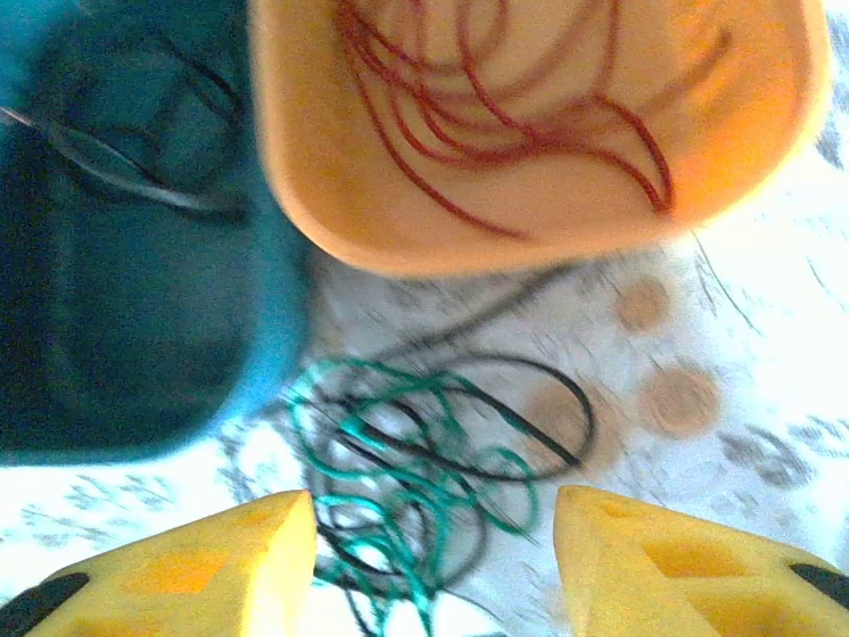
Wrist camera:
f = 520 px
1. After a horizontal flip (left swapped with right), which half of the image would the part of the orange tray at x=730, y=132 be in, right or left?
left
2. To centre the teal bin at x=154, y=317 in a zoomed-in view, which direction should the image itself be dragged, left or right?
right
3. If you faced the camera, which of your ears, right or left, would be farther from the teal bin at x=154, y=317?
left
